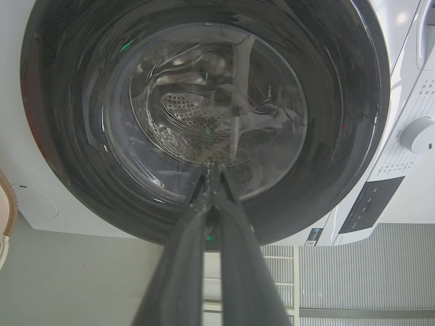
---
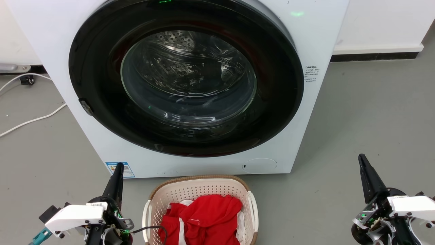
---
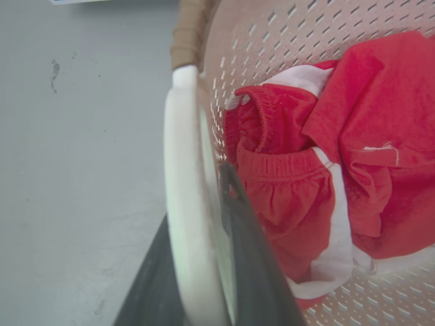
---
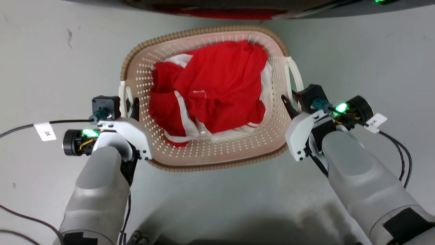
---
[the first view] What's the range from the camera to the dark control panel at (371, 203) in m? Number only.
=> 0.463
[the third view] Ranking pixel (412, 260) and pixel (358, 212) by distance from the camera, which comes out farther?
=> pixel (412, 260)
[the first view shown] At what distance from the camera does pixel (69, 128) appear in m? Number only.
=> 0.340
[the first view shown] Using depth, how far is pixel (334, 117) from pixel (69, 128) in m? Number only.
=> 0.397
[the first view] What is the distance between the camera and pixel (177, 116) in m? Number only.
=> 0.400
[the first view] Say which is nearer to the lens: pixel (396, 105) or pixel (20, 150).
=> pixel (396, 105)
